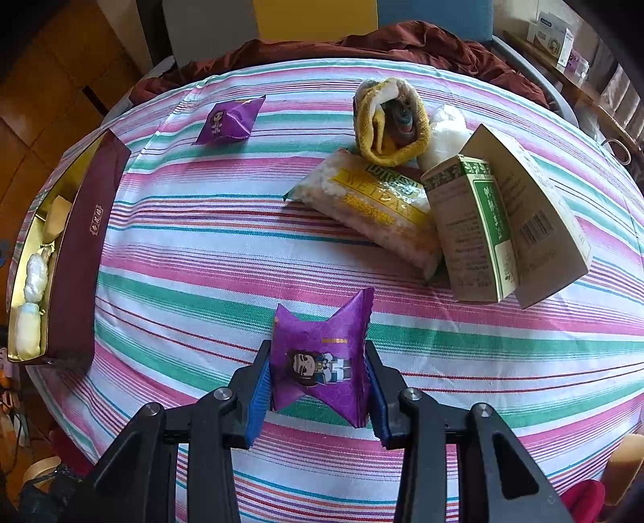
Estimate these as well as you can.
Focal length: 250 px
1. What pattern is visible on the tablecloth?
Stripes
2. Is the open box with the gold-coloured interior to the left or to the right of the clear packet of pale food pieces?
Left
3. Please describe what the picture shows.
The picture shows a black gripper positioned over a table with a striped cloth, on which there are two purple packets, a clear packet of pale food pieces, several boxes and a rolled yellow and white fabric item.
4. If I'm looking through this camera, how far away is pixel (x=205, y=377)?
5.2 inches.
